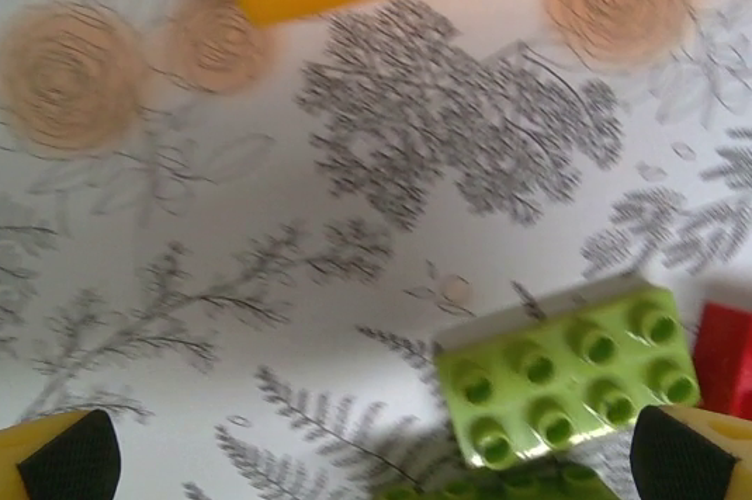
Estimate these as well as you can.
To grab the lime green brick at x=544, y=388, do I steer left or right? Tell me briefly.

Confirmed: right.

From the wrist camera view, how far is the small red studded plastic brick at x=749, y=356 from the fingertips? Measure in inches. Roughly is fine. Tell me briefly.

4 inches in a straight line.

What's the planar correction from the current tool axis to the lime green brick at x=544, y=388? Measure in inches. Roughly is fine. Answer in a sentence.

It's 2 inches to the right and 1 inch down.

